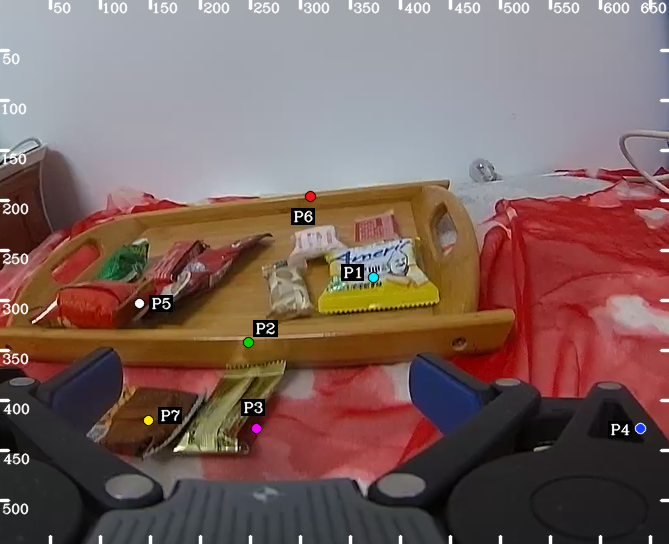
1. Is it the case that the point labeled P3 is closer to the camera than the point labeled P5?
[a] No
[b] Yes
[b]
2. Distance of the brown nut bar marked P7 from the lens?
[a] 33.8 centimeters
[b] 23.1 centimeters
[b]
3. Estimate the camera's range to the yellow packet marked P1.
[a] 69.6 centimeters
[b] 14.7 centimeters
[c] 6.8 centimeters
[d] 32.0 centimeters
[d]
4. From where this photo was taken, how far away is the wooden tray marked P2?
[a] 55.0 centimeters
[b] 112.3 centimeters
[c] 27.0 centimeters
[c]
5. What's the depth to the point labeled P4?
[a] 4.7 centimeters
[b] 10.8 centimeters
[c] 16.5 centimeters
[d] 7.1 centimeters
[d]
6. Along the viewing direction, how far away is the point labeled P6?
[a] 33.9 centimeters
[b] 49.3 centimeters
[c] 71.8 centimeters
[b]
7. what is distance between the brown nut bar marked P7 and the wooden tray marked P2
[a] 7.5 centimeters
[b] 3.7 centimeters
[a]
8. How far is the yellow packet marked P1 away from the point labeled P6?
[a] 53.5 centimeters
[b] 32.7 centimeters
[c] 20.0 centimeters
[c]
